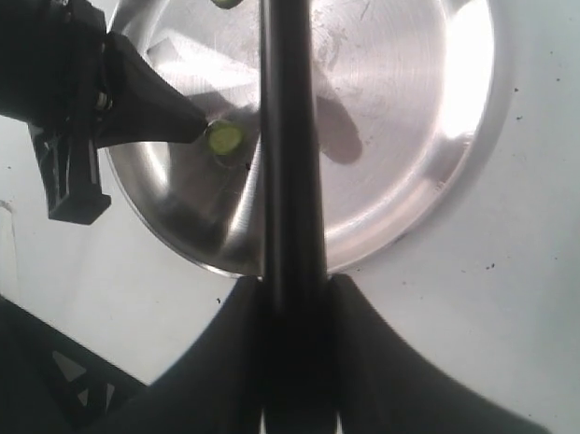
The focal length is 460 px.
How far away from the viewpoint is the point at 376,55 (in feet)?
0.910

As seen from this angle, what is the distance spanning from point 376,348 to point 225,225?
0.761 ft

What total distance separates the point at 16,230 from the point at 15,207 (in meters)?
0.019

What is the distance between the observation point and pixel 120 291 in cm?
34.3

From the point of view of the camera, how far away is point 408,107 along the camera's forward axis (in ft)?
0.887

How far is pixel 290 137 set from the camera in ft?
0.364

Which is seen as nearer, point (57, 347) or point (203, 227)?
point (203, 227)

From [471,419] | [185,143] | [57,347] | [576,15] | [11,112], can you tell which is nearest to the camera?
[471,419]

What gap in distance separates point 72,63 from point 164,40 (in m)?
0.124

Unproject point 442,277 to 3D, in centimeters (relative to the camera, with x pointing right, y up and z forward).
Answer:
(8.6, -3.4, 26.5)

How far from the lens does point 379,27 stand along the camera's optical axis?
27.7cm

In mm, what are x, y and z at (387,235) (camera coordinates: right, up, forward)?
(56, -11, 269)

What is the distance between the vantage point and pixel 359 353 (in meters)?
0.086

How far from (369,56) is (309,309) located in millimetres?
217

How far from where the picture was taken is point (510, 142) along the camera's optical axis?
0.253m

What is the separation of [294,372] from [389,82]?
217 millimetres

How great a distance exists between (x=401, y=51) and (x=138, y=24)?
0.630 feet

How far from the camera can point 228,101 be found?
312 mm

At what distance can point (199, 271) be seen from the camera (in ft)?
1.050

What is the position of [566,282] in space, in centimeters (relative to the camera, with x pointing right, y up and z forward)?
(14.3, -3.4, 24.4)

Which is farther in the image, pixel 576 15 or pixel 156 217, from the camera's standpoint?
pixel 156 217

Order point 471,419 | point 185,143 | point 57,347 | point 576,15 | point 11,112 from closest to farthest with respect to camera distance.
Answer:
point 471,419 < point 11,112 < point 576,15 < point 185,143 < point 57,347

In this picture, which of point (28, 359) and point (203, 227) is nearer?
point (203, 227)
